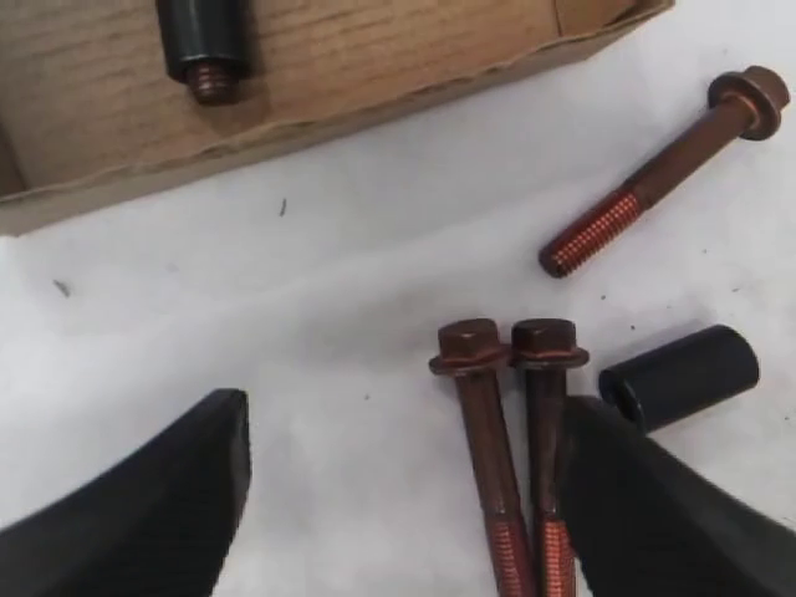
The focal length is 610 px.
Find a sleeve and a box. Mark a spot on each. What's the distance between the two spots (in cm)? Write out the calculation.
Sleeve: at (678, 372), depth ≈ 14.7 cm
Box: at (373, 74), depth ≈ 14.9 cm
Difference across the image ≈ 10.2 cm
Depth difference = 14.9 - 14.7 = 0.2 cm
Straight-line distance = √(difference across the image² + depth difference²) = √(10.2² + 0.2²) = 10.2 cm
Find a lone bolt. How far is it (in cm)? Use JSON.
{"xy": [667, 173], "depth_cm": 15.4}
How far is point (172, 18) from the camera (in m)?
0.13
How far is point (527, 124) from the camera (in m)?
0.16
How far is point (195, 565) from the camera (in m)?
0.10
